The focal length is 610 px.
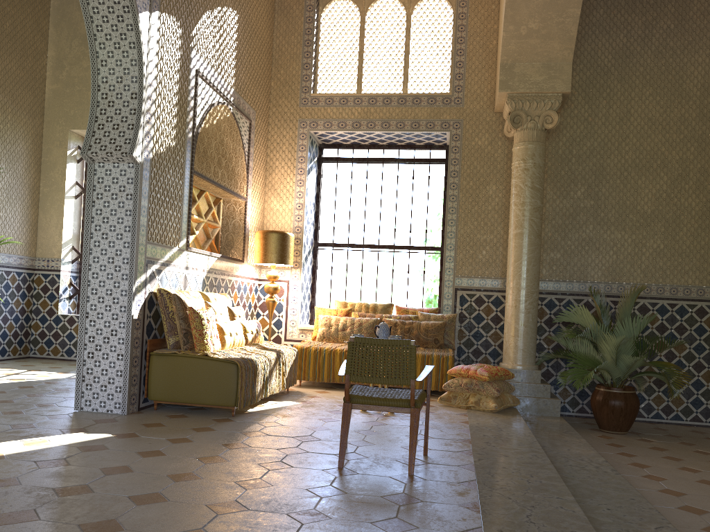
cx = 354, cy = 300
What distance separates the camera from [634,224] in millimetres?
11351

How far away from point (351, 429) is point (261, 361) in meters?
1.81

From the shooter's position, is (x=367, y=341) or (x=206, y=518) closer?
(x=206, y=518)

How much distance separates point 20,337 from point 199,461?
933 cm

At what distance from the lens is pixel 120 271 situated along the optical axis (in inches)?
298

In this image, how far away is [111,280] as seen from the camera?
7580 millimetres

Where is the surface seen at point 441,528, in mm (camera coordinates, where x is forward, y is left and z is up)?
(4169, -586, -1554)

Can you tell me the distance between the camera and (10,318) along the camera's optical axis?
1265cm

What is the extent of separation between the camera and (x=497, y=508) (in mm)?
4690

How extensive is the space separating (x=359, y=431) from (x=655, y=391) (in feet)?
22.1

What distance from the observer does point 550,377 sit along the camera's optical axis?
11.5 m

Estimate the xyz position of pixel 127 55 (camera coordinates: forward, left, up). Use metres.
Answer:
(7.51, 2.79, 3.00)

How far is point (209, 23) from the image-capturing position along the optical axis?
30.9 ft

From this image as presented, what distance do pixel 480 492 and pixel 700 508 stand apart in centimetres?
272

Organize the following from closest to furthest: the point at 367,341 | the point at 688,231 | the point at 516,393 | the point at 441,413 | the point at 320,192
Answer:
the point at 367,341, the point at 441,413, the point at 516,393, the point at 688,231, the point at 320,192

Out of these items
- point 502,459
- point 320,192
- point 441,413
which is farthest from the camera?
point 320,192

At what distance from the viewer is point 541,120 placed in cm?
1075

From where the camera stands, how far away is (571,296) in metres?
11.5

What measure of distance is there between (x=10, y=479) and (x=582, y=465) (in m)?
5.72

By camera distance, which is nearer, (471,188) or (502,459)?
(502,459)

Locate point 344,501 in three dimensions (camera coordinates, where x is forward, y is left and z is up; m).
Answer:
(4.64, 0.08, -1.53)

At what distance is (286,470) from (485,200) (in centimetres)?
786

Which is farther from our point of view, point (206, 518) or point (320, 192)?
point (320, 192)
